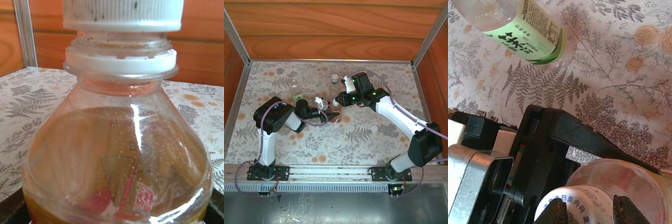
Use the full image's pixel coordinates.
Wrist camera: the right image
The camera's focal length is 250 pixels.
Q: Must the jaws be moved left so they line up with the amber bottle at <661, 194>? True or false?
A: False.
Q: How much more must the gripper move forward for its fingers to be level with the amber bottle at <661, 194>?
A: 2.8 cm.
